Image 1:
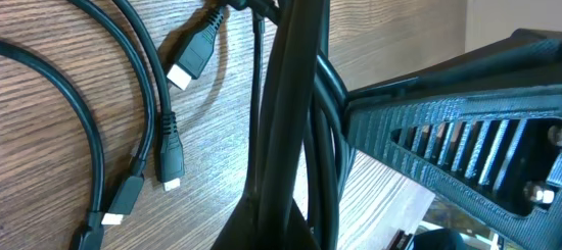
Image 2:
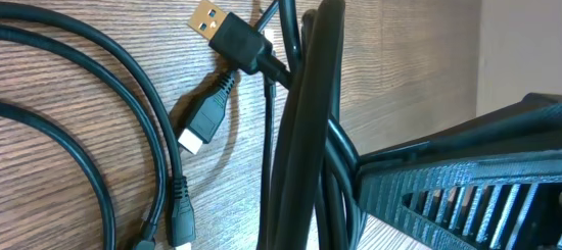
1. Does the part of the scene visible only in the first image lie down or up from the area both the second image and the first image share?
Down
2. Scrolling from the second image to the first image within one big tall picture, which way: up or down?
Down
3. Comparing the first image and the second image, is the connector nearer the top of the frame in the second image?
No
